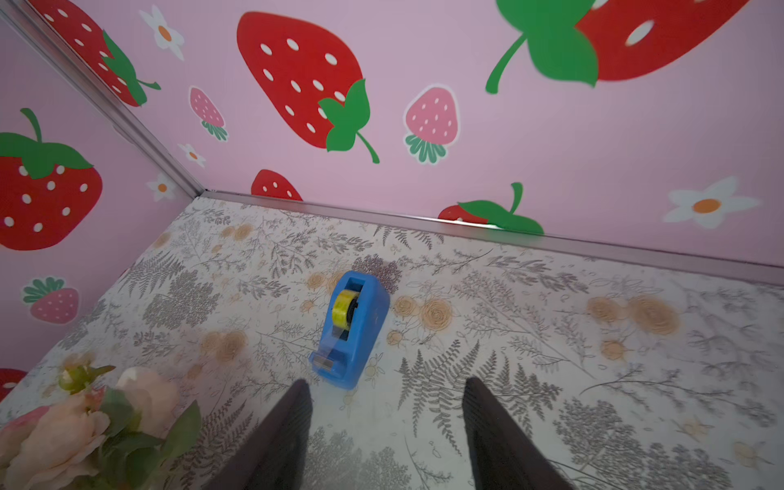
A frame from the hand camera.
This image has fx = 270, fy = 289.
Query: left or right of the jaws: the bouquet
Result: left
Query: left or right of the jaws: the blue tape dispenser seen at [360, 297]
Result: left
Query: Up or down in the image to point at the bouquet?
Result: down
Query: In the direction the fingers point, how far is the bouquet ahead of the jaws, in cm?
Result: around 8.3 cm
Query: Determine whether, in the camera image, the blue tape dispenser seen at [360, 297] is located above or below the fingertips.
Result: above
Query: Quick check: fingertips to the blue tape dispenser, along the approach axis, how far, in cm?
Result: around 19.8 cm
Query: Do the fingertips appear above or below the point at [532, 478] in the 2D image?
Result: above
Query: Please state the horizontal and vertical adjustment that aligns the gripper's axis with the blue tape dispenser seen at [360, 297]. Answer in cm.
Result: left 3.4 cm; down 11.1 cm
